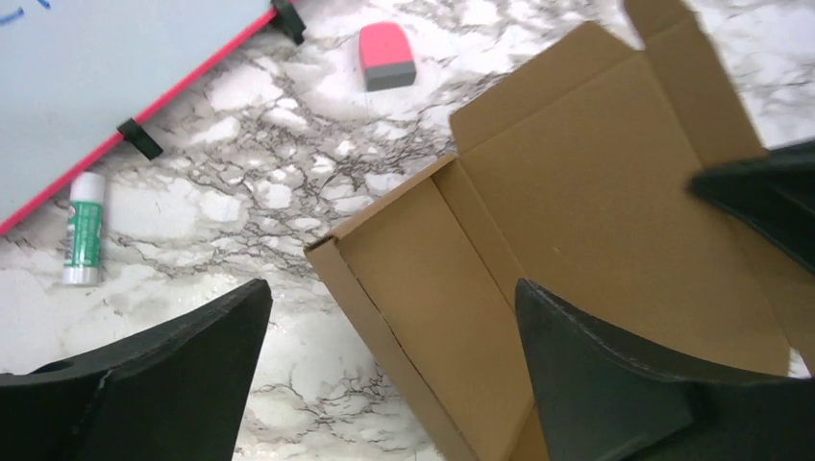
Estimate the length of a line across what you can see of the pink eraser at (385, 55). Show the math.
Physical span ≈ 4.4 cm
Edge pixels: (361, 60), (411, 50)
Span in the image = sqrt((411 - 361)^2 + (60 - 50)^2) = 51 px
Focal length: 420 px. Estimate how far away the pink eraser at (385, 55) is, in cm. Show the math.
Distance from the camera = focal length * physical span / span in the image = 420 * 4.4 / 51 = 36.2 cm
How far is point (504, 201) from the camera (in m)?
0.29
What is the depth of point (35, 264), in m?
0.30
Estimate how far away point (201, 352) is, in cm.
9.9
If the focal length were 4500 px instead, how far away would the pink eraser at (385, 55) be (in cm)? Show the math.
Distance from the camera = focal length * physical span / span in the image = 4500 * 4.4 / 51 = 388.2 cm
